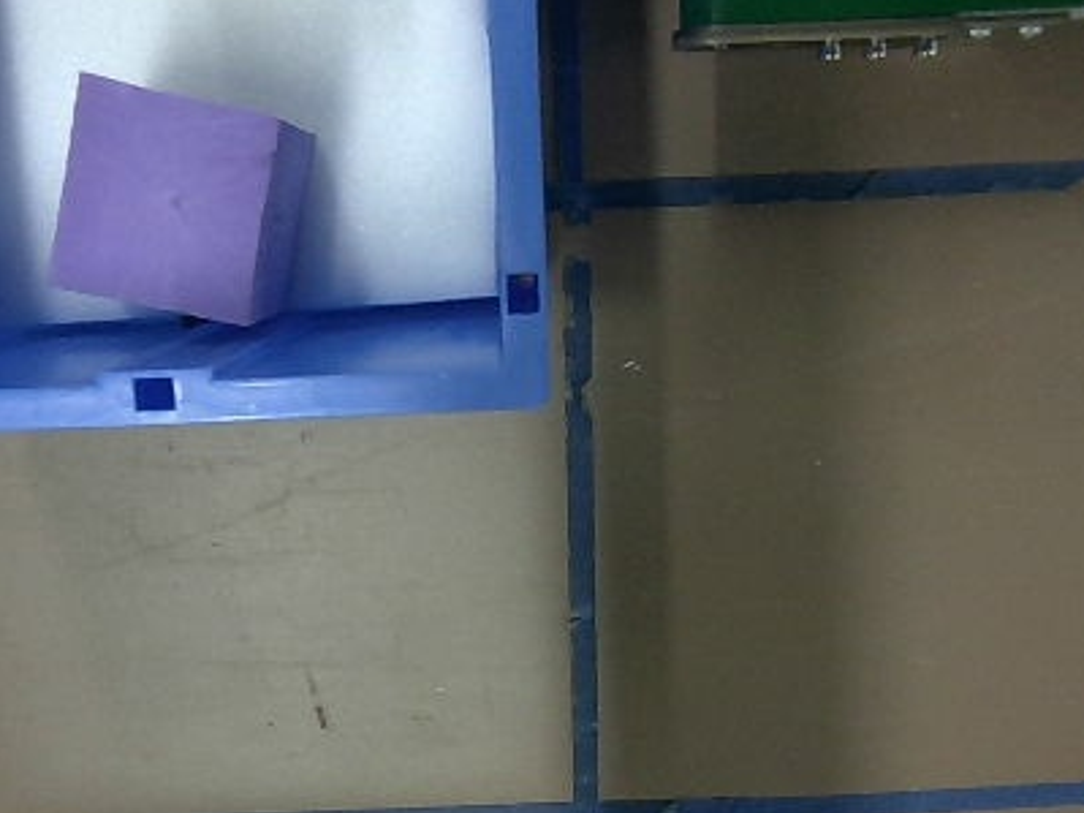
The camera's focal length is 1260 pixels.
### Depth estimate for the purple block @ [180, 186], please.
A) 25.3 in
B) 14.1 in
B

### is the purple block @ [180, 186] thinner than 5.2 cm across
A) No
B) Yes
A

